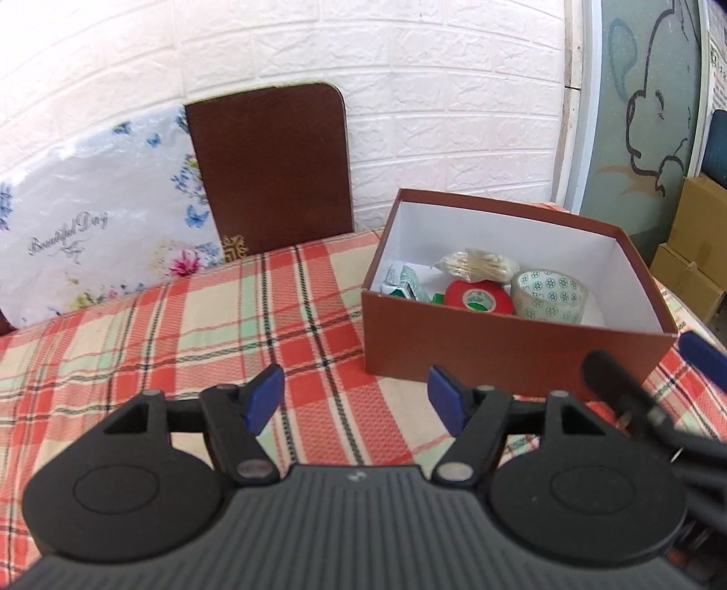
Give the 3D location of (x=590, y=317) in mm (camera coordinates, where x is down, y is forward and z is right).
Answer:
(28, 328, 276)

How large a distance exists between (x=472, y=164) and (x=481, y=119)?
0.268 ft

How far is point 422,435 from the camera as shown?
0.25 m

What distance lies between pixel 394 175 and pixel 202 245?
0.30 meters

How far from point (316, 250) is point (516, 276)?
0.26 metres

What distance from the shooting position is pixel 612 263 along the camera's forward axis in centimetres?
31.0

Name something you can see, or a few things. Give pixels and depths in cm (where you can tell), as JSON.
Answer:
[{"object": "dark brown board", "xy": [273, 168], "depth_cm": 41.0}, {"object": "plaid tablecloth", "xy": [182, 327], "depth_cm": 35.3}, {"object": "red tape roll", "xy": [477, 297], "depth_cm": 31.3}, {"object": "open brown box", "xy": [500, 350], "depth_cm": 22.8}, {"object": "clear patterned tape roll", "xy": [548, 295]}, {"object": "floral plastic bag", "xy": [91, 218], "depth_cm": 34.9}]

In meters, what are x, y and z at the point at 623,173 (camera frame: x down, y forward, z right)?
(-0.317, 0.637, 0.705)

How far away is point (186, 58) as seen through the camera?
304 millimetres

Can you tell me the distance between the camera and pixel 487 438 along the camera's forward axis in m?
0.07

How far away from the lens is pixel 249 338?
0.34 m

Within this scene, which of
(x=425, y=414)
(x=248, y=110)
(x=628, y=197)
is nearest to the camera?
(x=425, y=414)

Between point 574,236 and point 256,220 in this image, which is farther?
point 256,220

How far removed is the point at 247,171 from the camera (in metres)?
0.40

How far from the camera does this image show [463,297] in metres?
0.31

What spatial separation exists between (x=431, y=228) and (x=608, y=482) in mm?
342

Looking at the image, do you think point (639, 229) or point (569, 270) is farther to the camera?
point (639, 229)

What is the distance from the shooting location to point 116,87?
0.29 m
